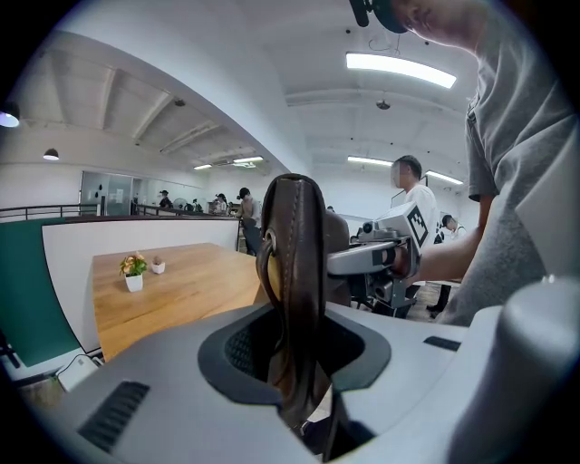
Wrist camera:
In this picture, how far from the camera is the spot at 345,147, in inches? Its depth is about 138.2 inches.
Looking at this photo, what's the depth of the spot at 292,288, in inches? Somewhere near 3.2 inches.
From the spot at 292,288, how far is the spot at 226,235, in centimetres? The distance is about 166.6 centimetres.
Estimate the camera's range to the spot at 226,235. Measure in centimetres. The camera is 155.8 centimetres from the spot at 226,235.
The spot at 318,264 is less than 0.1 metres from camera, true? yes
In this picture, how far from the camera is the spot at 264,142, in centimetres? Somewhere near 190.1 centimetres.
